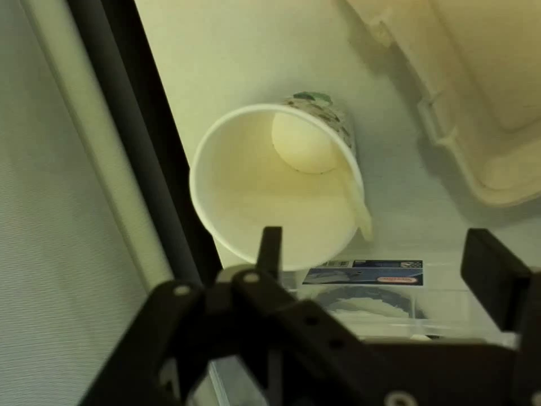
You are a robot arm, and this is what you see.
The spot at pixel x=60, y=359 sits 12.6 inches from the camera.
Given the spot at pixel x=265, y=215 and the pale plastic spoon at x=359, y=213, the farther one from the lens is the spot at pixel x=265, y=215.
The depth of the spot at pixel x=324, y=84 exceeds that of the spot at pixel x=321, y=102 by 1.8 inches.
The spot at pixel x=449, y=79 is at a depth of 10.2 inches.
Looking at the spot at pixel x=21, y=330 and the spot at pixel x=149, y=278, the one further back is the spot at pixel x=149, y=278.
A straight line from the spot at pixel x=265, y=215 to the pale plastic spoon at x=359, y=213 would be 2.8 inches long.
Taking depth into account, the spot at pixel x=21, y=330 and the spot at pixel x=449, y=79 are 13.1 inches apart.
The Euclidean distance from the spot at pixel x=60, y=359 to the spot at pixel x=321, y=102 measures 10.5 inches.
